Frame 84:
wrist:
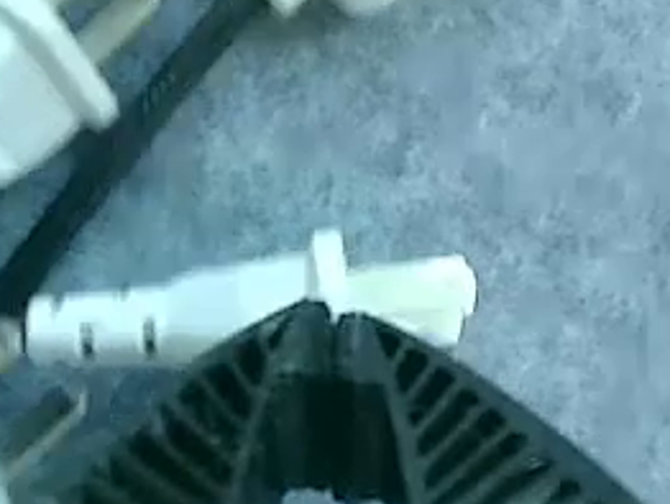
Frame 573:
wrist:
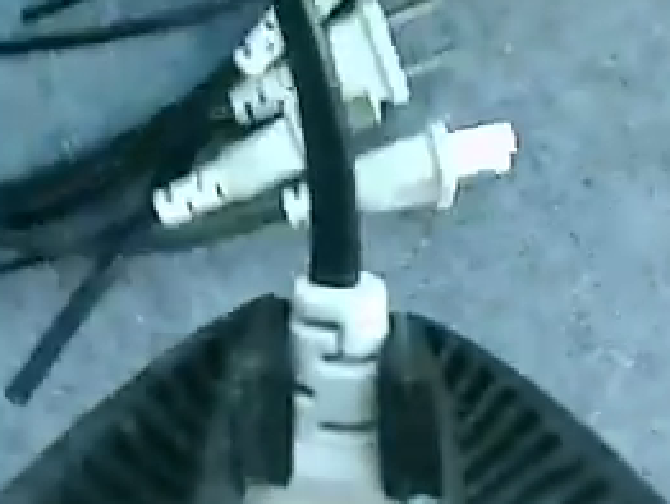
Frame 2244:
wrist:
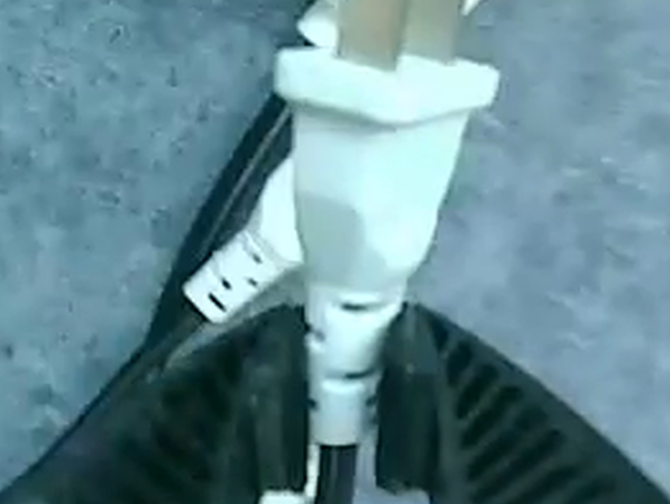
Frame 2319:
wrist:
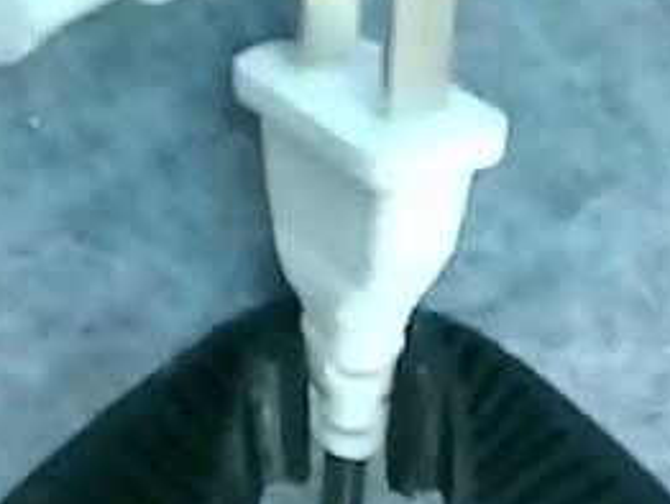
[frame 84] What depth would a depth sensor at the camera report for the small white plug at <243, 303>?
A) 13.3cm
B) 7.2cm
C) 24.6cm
A)
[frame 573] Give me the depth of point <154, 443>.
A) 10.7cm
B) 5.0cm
A)
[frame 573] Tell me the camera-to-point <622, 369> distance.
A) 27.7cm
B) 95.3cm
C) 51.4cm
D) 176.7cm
A)
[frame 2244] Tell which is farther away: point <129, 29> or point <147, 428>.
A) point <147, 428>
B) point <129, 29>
B)
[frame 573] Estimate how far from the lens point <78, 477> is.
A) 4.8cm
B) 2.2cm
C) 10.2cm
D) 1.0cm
C)
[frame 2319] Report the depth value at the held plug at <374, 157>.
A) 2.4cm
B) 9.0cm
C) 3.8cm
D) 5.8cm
B)
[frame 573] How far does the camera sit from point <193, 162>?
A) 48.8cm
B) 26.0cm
B)
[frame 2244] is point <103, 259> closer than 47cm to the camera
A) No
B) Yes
B)
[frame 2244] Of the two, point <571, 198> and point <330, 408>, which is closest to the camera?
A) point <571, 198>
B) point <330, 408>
B)
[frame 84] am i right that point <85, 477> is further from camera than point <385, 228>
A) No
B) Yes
A)
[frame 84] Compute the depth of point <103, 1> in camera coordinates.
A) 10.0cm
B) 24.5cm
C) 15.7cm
C)
